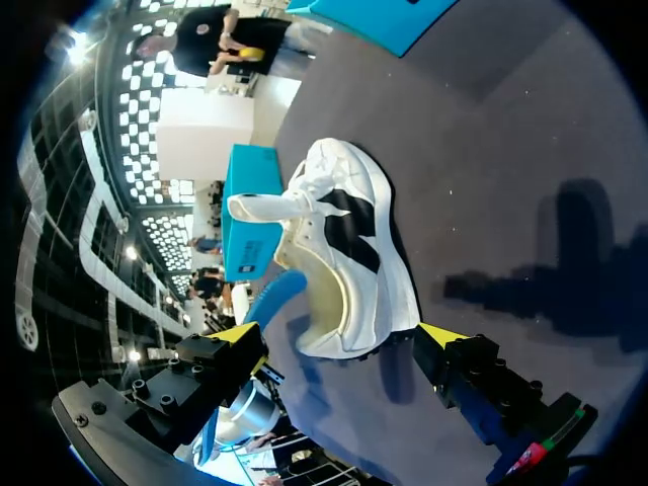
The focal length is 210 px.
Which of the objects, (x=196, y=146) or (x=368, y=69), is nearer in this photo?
(x=368, y=69)

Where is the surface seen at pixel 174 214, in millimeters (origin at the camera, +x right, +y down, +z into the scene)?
(-5512, -1169, 5574)

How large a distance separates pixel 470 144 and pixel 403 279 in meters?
0.154

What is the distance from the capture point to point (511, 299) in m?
0.130

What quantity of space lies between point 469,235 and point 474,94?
0.142 metres

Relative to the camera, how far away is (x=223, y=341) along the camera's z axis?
3.10 inches

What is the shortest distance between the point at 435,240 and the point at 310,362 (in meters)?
0.414

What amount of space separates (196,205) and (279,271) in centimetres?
734.4

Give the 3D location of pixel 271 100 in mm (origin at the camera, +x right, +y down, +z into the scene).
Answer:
(-1394, -3114, 3538)

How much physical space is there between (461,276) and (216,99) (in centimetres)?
685.4

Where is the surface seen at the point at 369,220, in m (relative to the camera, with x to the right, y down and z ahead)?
(0.033, -0.030, 0.222)

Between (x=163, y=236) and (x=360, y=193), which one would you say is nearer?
(x=360, y=193)

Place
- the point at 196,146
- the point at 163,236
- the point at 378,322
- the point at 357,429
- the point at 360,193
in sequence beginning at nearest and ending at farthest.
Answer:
the point at 378,322 → the point at 360,193 → the point at 357,429 → the point at 196,146 → the point at 163,236

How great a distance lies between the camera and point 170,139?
3.591 m

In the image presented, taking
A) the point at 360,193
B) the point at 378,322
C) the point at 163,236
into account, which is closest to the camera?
the point at 378,322

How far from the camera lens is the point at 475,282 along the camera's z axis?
16.0 cm

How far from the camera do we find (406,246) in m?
0.226

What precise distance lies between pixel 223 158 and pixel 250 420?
6.057 m

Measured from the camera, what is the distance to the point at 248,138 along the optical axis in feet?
15.269

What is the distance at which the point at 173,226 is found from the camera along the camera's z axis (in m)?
5.669

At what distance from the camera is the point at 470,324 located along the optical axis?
16.2 centimetres

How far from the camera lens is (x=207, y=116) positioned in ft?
12.936

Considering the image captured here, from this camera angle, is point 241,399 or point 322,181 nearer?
point 322,181
